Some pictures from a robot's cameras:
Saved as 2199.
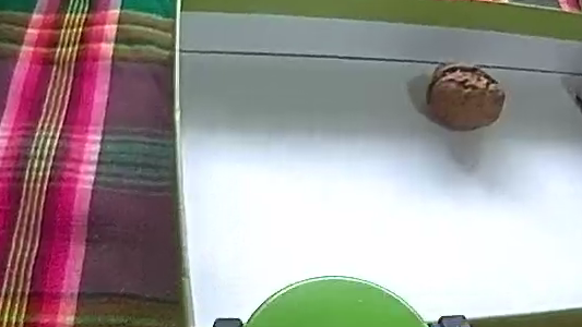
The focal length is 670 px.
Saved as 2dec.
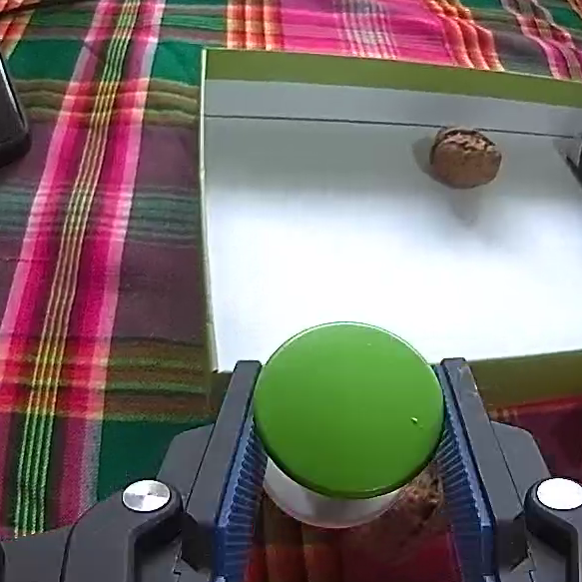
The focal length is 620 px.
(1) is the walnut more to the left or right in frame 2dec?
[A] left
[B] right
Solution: B
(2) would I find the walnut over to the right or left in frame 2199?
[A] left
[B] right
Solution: B
